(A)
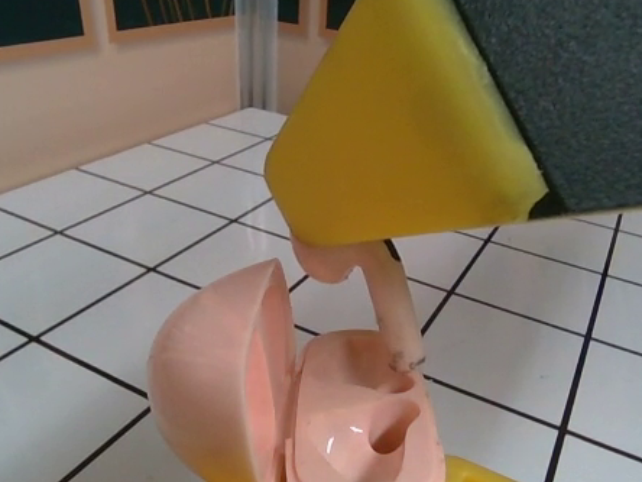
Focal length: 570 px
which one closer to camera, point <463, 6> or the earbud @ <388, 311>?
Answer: point <463, 6>
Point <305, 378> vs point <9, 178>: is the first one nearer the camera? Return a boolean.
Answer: True
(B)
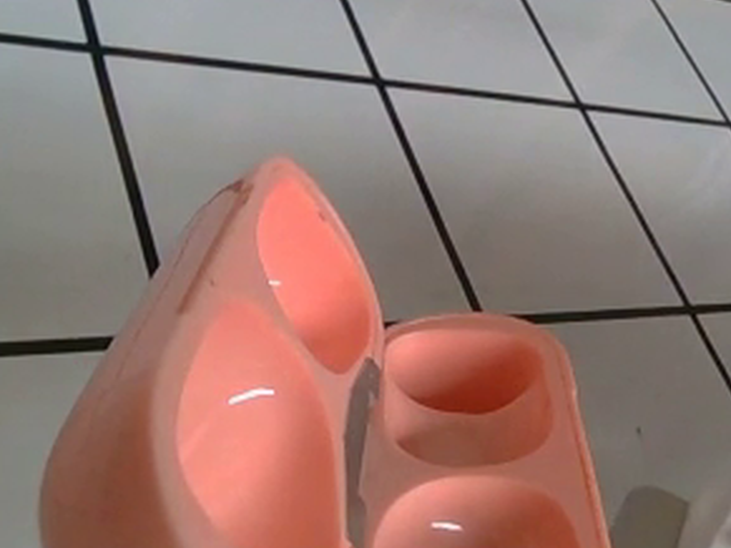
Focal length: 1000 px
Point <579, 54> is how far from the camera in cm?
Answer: 43.3
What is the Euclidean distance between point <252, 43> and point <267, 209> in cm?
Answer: 25.5
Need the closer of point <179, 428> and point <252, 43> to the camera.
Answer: point <179, 428>
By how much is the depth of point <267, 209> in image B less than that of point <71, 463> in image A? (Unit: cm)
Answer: 18.0
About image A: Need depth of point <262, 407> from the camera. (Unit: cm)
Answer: 7.0
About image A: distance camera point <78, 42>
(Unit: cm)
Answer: 61.0
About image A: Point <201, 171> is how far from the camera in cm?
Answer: 60.5
